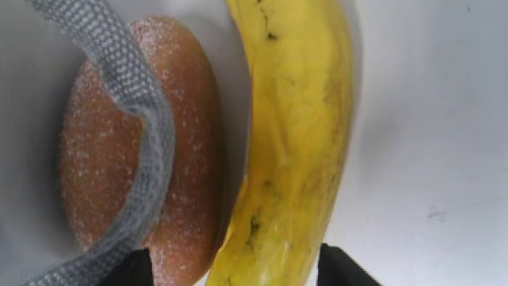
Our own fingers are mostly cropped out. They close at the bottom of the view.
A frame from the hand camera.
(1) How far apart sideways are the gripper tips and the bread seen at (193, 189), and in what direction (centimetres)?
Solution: 1.4 centimetres to the left
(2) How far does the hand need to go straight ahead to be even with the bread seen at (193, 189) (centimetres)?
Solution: 4.4 centimetres
